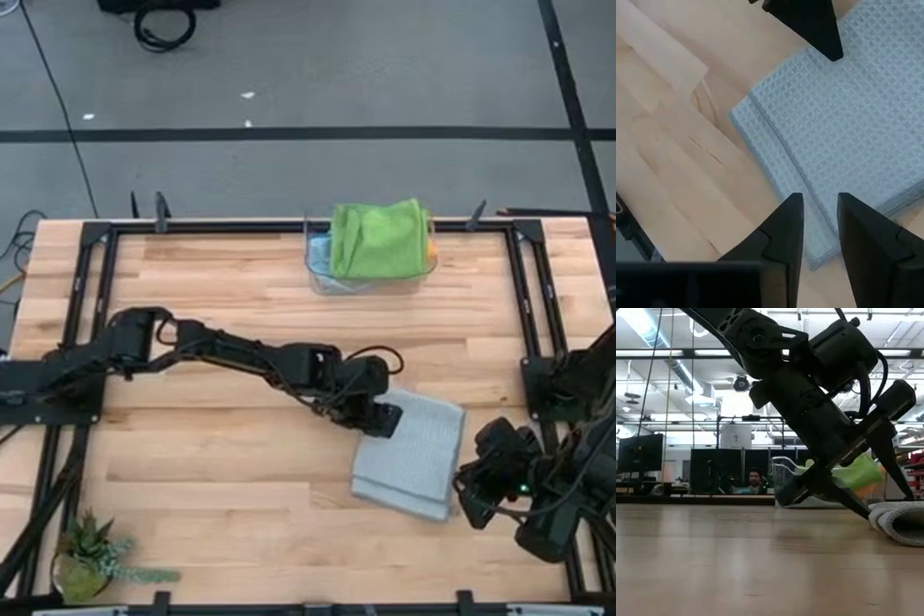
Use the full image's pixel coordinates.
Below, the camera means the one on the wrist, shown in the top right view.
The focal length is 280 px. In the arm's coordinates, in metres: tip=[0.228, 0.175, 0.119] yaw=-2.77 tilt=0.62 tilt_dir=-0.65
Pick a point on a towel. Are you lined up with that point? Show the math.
Towel: pixel (894, 111)
Spot straight below the gripper: (868, 202)
Gap right in the image ≈ 0.024 m
Gap up in the image ≈ 0.076 m
Image right, in the arm's axes = (cos(yaw), sin(yaw)) = (cos(-2.77), sin(-2.77)) = (-0.932, -0.363)
Image up, in the arm's axes = (-sin(yaw), cos(yaw)) = (0.363, -0.932)
Move = gap right × image right + gap up × image up = 0.024 × (-0.932, -0.363) + 0.076 × (0.363, -0.932) = (0.005, -0.080) m
Goal = tip + move = (0.228, 0.175) + (0.005, -0.080) = (0.233, 0.095) m
Distance to move = √(0.005² + (-0.080)²) = 0.080 m
Lined up (within 0.02 m)? 0.080 ≥ 0.02, so no
